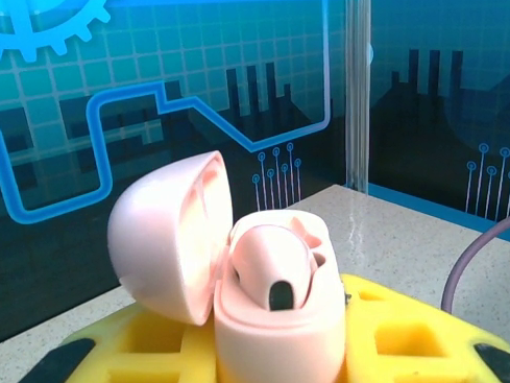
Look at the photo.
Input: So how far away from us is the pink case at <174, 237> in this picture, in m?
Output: Approx. 0.056 m
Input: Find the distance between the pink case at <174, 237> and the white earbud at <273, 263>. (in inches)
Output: Approx. 0.6 in
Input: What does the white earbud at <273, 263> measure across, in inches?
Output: Approx. 0.5 in
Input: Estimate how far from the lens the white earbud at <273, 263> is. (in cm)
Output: Approx. 6.0 cm
